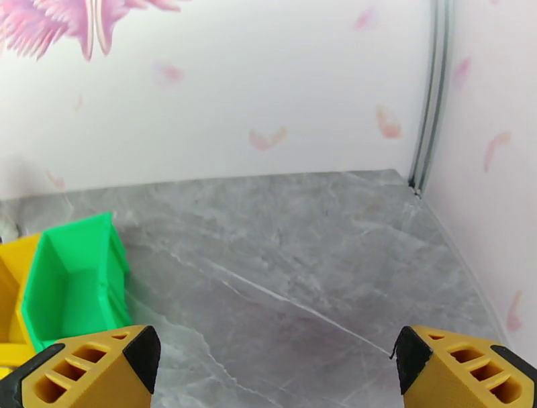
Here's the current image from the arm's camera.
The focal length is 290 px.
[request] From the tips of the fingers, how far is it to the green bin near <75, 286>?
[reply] Roughly 14.0 in
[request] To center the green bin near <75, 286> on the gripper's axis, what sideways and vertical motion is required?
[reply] Left: 10.9 in, down: 6.0 in
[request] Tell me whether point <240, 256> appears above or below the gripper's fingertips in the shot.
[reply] Above
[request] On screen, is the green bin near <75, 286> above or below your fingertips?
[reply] Above
